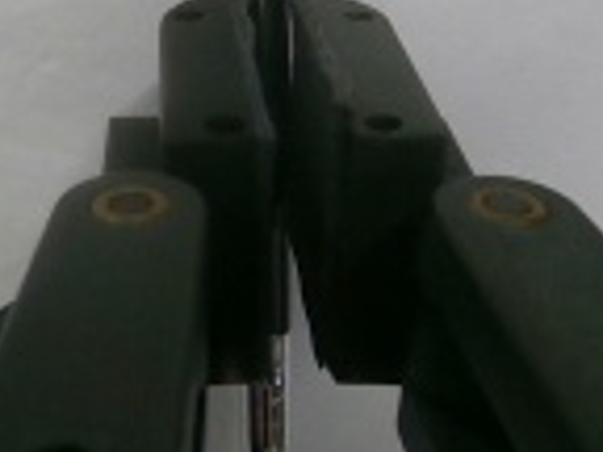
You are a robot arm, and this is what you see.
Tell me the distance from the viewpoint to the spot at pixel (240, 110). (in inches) 3.4 inches.
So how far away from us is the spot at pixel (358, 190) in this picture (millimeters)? 84 millimeters.
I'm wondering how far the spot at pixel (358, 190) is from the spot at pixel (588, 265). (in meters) 0.021 meters.
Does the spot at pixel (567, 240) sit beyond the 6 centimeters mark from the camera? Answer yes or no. Yes.
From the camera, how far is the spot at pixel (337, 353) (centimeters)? 9.2 centimeters.
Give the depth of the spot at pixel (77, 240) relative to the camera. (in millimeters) 73 millimeters.
